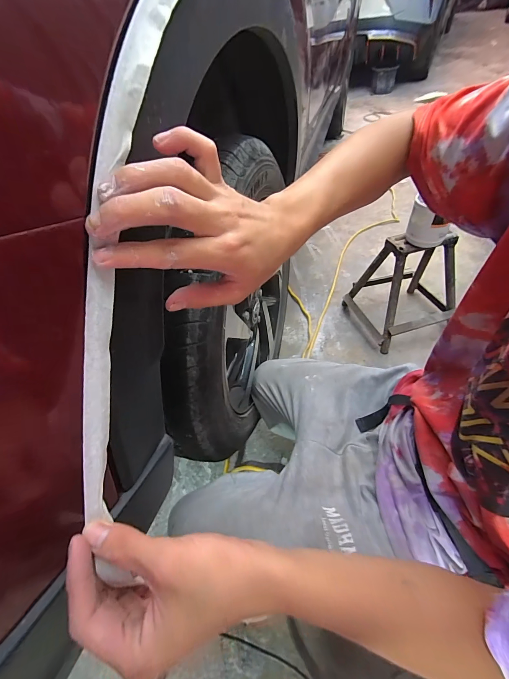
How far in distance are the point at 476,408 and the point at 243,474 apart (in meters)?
0.385

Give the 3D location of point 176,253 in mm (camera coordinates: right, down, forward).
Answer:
(-52, -57, 200)

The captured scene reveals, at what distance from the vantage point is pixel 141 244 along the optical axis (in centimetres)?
19.6

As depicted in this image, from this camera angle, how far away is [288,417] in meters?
0.615

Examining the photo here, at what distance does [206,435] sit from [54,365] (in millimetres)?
247

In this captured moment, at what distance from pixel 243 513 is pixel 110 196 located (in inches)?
16.20

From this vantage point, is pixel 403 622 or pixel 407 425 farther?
pixel 407 425

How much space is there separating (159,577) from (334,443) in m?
0.388

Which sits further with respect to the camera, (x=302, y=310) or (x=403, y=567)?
(x=302, y=310)

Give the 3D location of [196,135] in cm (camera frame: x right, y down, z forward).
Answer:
(-4.0, -14.1, 20.6)

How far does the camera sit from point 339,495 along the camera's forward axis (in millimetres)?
444

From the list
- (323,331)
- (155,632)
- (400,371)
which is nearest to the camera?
(155,632)

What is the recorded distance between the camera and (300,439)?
517 mm

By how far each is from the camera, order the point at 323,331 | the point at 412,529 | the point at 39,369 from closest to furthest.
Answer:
the point at 412,529, the point at 39,369, the point at 323,331

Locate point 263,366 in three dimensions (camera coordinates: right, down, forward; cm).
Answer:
(2.1, 6.7, 73.8)

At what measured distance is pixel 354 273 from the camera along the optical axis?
4.125ft

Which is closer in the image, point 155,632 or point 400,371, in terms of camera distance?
point 155,632

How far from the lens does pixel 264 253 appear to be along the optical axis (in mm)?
249

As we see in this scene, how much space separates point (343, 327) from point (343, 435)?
1.897 ft

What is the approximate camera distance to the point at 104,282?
199mm

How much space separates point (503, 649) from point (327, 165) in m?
0.420

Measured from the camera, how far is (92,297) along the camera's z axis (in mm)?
193

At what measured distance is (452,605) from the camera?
0.235m
